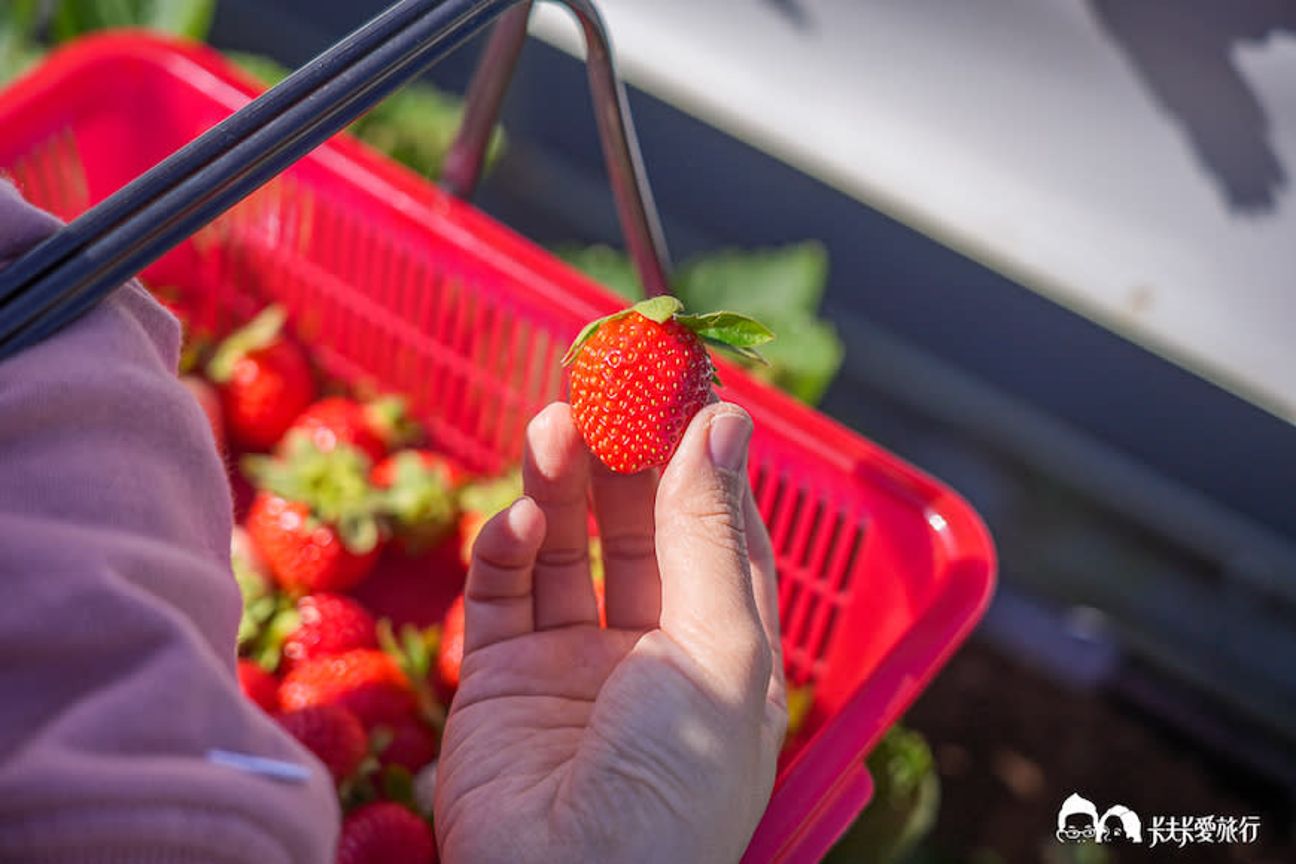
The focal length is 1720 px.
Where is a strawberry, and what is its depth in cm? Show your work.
Pixel: (648, 377)
Endpoints: (583, 437), (727, 312)
Size in the image = √((727 - 583)² + (437 - 312)²) = 191 px
True size ≈ 4.3 cm
Depth = focal length × true size / size in the image = 1720 × 4.3 / 191 = 38.7 cm
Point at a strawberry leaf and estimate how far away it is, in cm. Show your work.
Pixel: (729, 328)
Endpoints: (678, 319), (773, 337)
Size in the image = √((773 - 678)² + (337 - 319)²) = 97 px
True size ≈ 2.2 cm
Depth = focal length × true size / size in the image = 1720 × 2.2 / 97 = 39.0 cm
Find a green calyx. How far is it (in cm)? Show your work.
Pixel: (702, 325)
Endpoints: (587, 324), (773, 334)
Size in the image = √((773 - 587)² + (334 - 324)²) = 186 px
True size ≈ 4.2 cm
Depth = focal length × true size / size in the image = 1720 × 4.2 / 186 = 38.8 cm
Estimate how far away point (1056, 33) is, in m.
0.469
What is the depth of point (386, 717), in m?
0.482
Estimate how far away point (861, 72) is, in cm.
49.9
